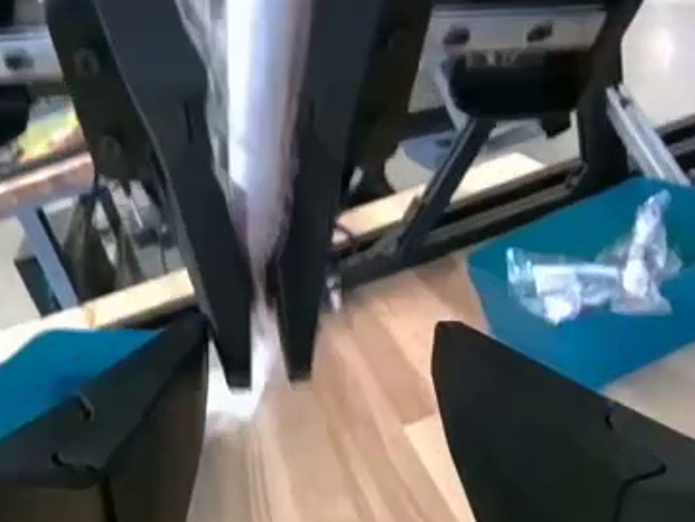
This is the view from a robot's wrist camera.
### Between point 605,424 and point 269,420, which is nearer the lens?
Point 605,424.

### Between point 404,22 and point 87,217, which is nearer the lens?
Point 404,22.

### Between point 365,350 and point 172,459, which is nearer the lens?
Point 172,459.

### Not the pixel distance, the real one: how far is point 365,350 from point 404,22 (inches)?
17 inches.

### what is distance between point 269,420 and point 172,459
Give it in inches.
17 inches.

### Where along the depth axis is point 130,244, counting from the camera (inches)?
101 inches.

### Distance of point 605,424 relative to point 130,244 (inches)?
105 inches.

